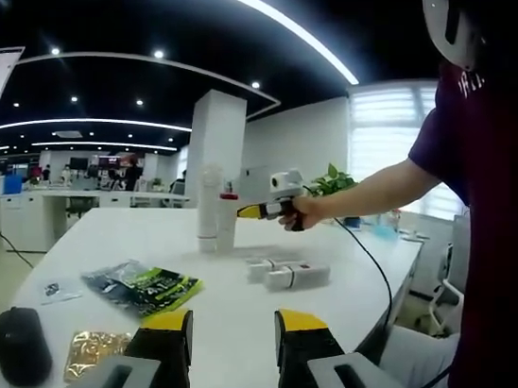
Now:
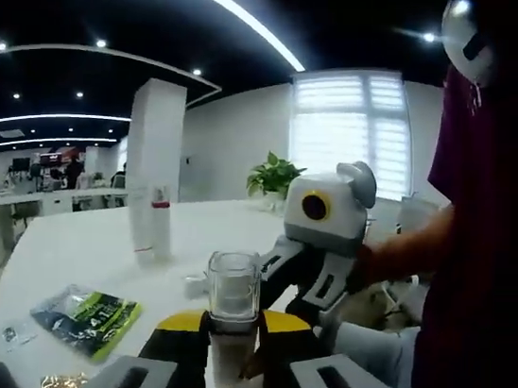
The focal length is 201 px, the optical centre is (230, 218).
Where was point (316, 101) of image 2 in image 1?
[371, 115]
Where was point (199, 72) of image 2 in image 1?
[258, 85]
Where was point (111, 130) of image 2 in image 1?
[171, 139]
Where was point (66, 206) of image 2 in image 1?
[124, 204]
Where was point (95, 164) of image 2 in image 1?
[155, 171]
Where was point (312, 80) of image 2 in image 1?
[366, 94]
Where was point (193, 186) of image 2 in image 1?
[252, 198]
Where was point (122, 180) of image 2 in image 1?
[181, 187]
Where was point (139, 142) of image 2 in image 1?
[200, 148]
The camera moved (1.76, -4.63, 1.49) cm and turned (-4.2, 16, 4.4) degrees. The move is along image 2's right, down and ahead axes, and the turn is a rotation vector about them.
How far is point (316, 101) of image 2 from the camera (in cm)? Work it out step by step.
Match in image 1: (371, 115)
Lens distortion: too large to triangulate
Estimated depth ≈ 212.7 cm
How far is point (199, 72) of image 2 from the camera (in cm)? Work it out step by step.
Match in image 1: (258, 85)
Lens distortion: too large to triangulate
Estimated depth ≈ 247.2 cm
